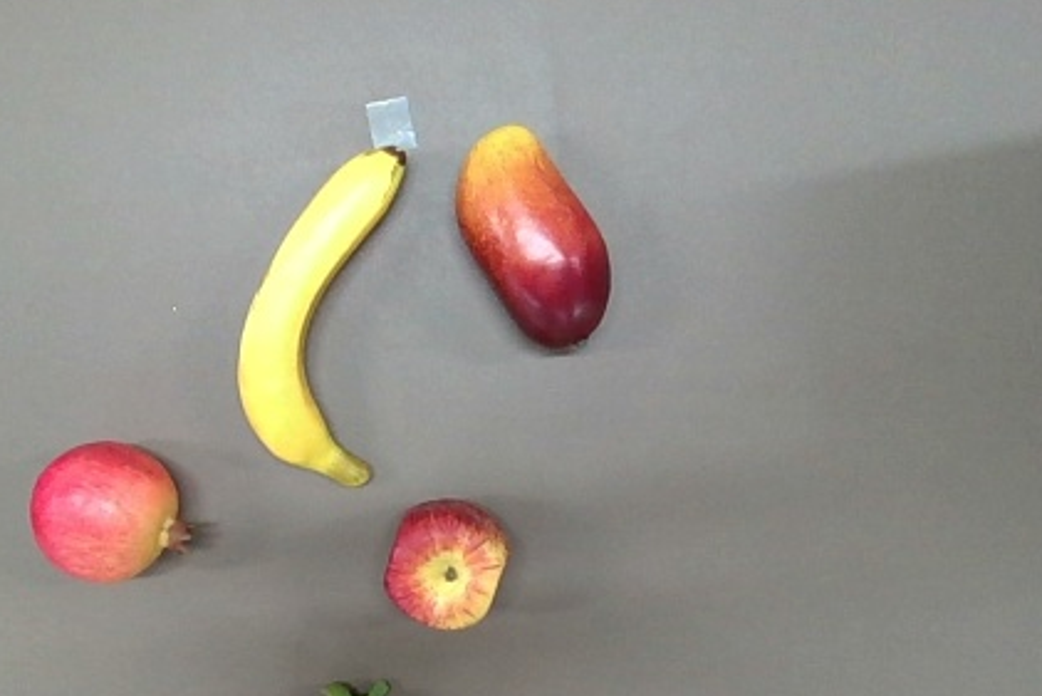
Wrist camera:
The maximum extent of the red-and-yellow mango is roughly 5 inches.
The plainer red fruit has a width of 3 inches.
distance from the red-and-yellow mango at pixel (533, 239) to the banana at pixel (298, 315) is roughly 5 inches
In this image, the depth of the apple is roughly 20 inches.
